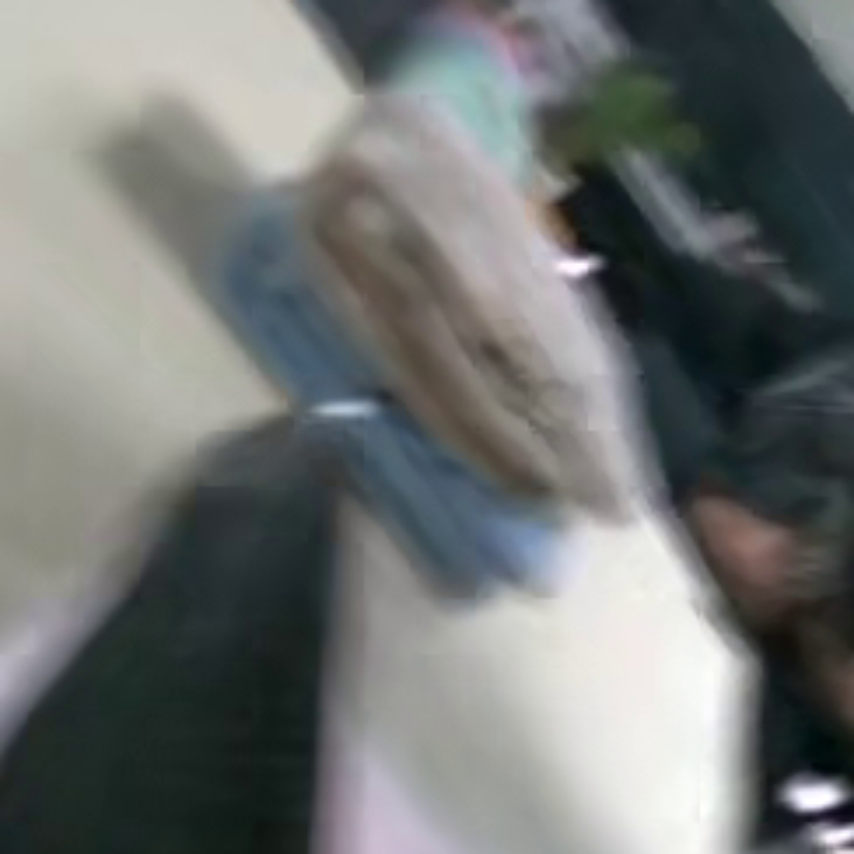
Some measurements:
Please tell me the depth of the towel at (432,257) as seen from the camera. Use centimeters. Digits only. 45.6
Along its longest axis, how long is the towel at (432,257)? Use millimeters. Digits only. 165
